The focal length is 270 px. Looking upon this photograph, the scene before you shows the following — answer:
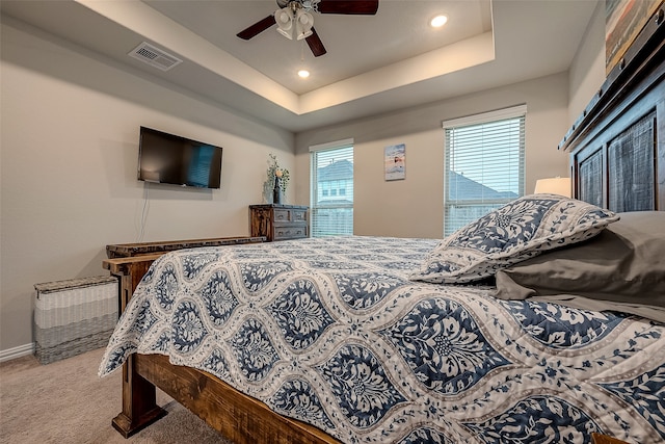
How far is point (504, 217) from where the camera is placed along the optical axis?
0.81 meters

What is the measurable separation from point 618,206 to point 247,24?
3.35 metres

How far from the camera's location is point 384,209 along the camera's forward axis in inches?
163

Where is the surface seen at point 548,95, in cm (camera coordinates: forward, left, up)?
(305, -246, 145)

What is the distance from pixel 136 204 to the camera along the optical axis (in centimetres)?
290

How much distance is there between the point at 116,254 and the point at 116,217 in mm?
421

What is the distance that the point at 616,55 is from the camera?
148 cm

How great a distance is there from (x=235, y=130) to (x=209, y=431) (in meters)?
3.64

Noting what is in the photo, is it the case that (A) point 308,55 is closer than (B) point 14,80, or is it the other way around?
(B) point 14,80

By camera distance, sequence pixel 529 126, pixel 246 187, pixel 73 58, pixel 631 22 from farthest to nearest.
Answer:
1. pixel 246 187
2. pixel 529 126
3. pixel 73 58
4. pixel 631 22

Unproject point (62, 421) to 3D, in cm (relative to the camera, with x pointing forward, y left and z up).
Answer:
(143, 145, -107)

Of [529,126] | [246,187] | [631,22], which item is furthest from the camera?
[246,187]

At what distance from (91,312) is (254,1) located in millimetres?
3104

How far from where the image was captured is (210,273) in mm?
1129

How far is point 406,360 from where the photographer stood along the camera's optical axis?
686 millimetres

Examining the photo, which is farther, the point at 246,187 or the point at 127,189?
the point at 246,187

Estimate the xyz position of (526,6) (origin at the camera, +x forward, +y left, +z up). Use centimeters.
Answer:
(207, -150, 167)

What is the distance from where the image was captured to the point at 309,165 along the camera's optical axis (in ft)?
16.0

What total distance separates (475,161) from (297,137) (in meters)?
3.05

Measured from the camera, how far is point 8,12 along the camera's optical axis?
2.14m

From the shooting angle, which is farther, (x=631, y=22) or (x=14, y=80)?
(x=14, y=80)

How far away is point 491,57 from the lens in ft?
9.04

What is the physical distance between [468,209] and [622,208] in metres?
2.40
